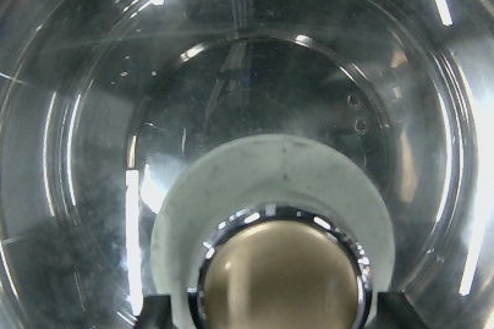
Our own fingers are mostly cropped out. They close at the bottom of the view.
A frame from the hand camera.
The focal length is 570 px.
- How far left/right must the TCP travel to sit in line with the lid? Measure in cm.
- 0.5 cm left
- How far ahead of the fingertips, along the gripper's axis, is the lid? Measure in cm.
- 12.4 cm
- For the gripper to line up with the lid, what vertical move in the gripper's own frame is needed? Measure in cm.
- 8.8 cm up
